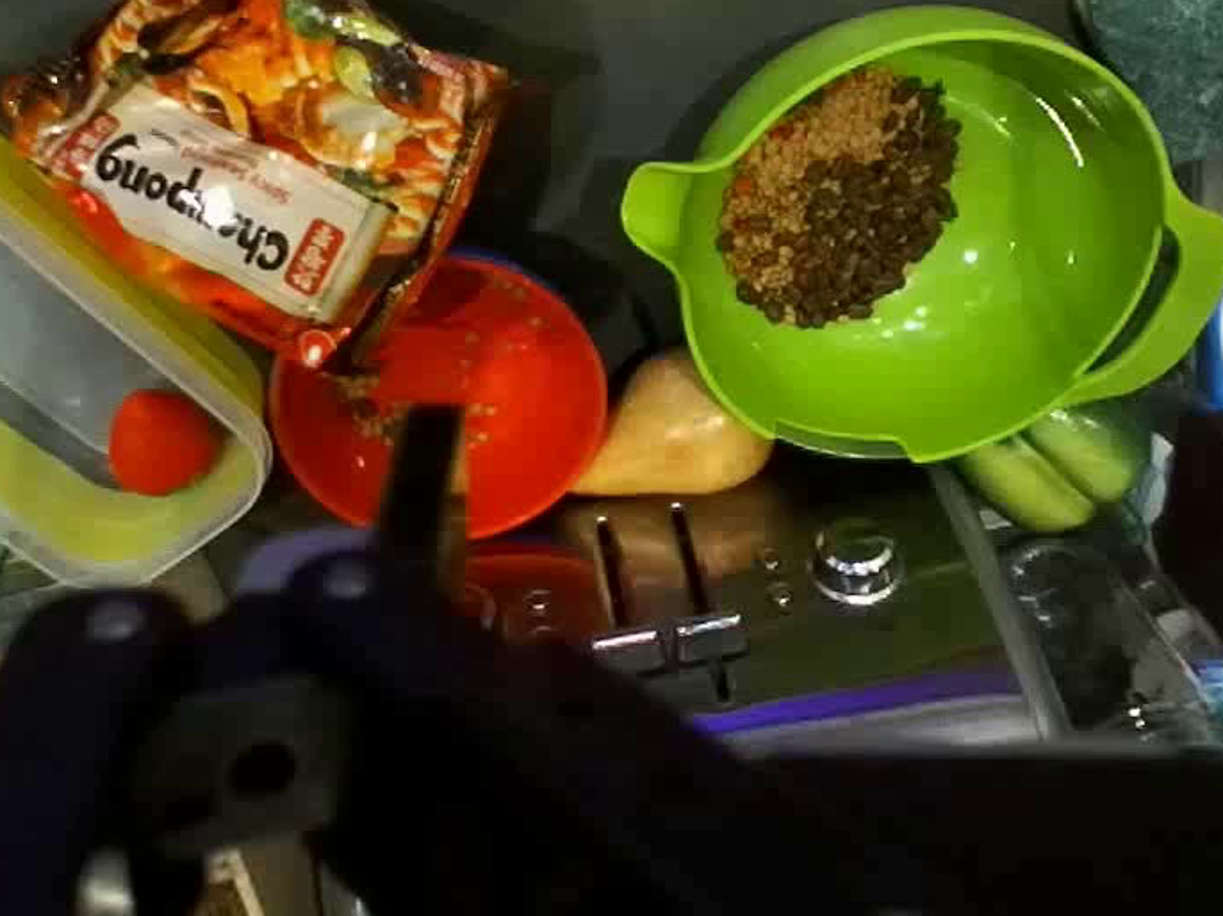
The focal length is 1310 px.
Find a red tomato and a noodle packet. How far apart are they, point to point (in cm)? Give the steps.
Red tomato: at (163, 448), depth ≈ 55.1 cm
Noodle packet: at (259, 141), depth ≈ 46.3 cm
Gap in the image plane ≈ 13.3 cm
Depth gap = 55.1 − 46.3 = 8.8 cm
Straight-line distance = √(gap in the image plane² + depth gap²) = √(13.3² + 8.8²) = 15.9 cm
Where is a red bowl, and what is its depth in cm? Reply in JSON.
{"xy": [528, 376], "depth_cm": 56.7}
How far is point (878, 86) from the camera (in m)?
0.528
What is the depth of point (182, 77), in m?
0.466
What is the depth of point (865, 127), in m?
0.536
